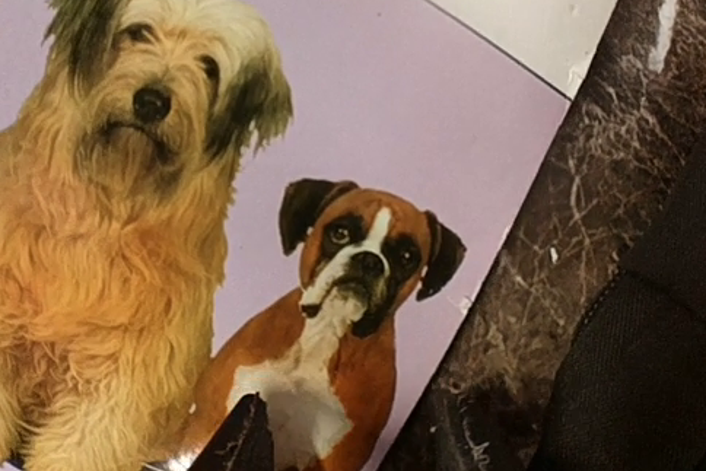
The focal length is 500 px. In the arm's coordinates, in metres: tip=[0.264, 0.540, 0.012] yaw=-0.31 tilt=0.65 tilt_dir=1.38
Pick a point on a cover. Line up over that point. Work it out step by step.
Cover: pixel (194, 110)
Where the gripper would land: (355, 421)
Error right in the image ~ -0.025 m
Error up in the image ~ 0.059 m
Image right, in the arm's axes = (cos(yaw), sin(yaw)) = (cos(-0.31), sin(-0.31)) = (0.952, -0.305)
Image up, in the arm's axes = (-sin(yaw), cos(yaw)) = (0.305, 0.952)
Move = error right * image right + error up * image up = -0.025 * (0.952, -0.305) + 0.059 * (0.305, 0.952) = (-0.006, 0.064) m
Goal = tip + move = (0.264, 0.540) + (-0.006, 0.064) = (0.258, 0.604) m
Distance to move = sqrt((-0.006)**2 + 0.064**2) = 0.064 m
Lined up before moving (within 0.02 m)? 0.064 >= 0.02, so no
